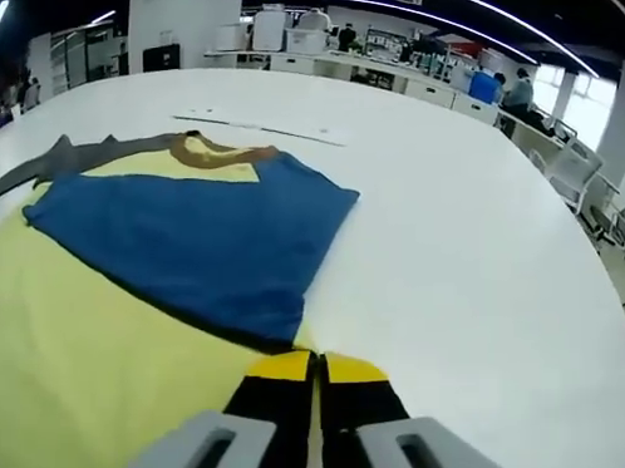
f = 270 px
The vector from the surface at x=505, y=344 to the surface at x=497, y=414 has a length of 51 mm.
Going straight from the surface at x=436, y=361 to the surface at x=340, y=13 covers 6722 mm.
The surface at x=116, y=271 is at a depth of 134 mm.
The surface at x=227, y=33 and the surface at x=116, y=271 are 2568 mm apart.
